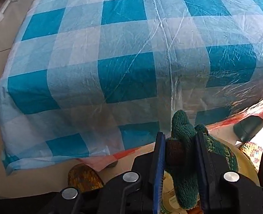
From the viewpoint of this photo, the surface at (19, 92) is 197 millimetres away.
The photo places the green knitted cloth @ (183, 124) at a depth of 134 millimetres.
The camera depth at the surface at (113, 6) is 240 millimetres.
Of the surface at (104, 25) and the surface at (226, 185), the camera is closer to the surface at (226, 185).
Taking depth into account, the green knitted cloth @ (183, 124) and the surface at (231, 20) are 162 millimetres apart.
